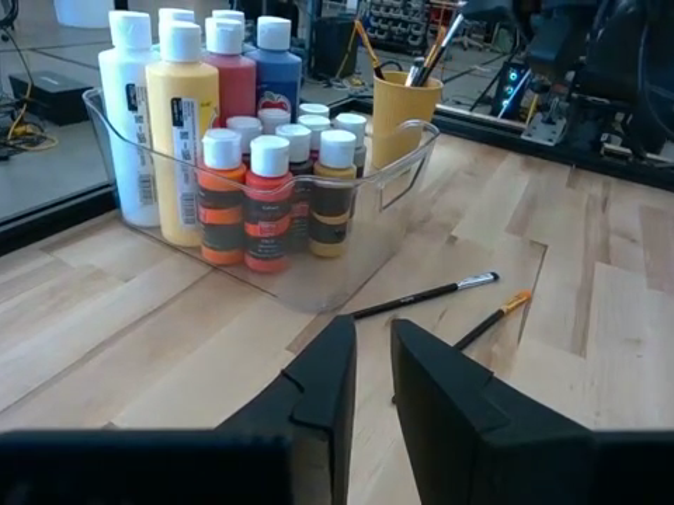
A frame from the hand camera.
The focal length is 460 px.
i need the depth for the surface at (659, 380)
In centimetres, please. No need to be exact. Approx. 31 centimetres
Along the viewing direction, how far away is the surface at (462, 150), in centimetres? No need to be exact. Approx. 68 centimetres
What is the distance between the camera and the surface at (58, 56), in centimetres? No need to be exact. Approx. 366 centimetres
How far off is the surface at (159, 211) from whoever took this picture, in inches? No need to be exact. Approx. 15 inches
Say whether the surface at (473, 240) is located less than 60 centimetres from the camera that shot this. Yes
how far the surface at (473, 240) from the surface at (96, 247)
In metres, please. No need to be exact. Approx. 0.34 metres
